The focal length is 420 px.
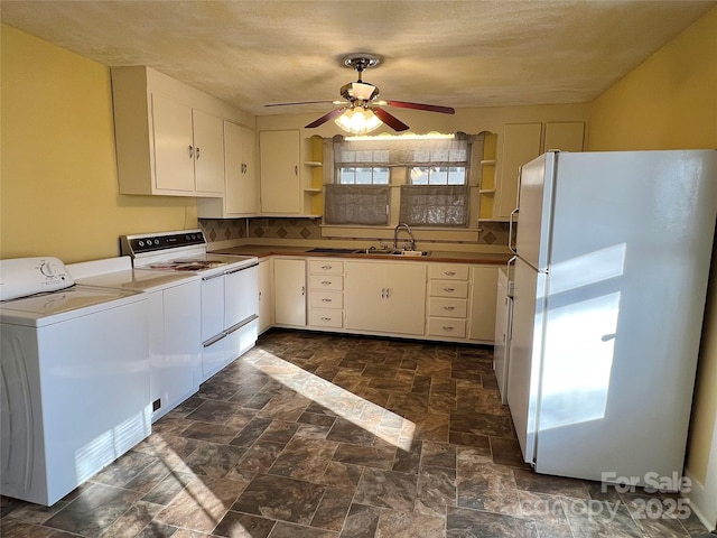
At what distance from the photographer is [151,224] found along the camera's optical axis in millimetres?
3463

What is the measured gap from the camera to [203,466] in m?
2.21

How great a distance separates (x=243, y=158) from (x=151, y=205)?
1188 millimetres

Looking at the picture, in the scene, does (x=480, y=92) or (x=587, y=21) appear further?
(x=480, y=92)

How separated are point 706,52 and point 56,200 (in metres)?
3.71

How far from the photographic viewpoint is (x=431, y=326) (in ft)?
13.5

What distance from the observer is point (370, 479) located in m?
2.13

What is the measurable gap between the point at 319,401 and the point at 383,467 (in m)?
0.84

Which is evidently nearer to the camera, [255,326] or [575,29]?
[575,29]

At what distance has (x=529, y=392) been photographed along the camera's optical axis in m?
2.15

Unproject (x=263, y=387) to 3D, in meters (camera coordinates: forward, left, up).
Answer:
(3.17, 0.72, -0.90)

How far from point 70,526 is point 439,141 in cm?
413

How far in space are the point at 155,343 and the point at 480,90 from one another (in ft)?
10.2

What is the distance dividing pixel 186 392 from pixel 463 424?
1.88 metres

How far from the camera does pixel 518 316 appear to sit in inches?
99.3

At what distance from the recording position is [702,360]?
1979mm

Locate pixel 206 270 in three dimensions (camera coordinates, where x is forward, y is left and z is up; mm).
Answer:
(3109, 1129, -12)

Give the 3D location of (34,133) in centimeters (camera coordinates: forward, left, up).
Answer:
(247, 192, 80)

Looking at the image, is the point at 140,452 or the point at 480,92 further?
the point at 480,92

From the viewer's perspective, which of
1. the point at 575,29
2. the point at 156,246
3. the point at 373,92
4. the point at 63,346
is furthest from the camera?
the point at 156,246

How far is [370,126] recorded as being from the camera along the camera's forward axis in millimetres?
2918

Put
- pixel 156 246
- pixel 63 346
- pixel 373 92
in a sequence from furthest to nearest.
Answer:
pixel 156 246 → pixel 373 92 → pixel 63 346

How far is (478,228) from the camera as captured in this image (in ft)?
14.5
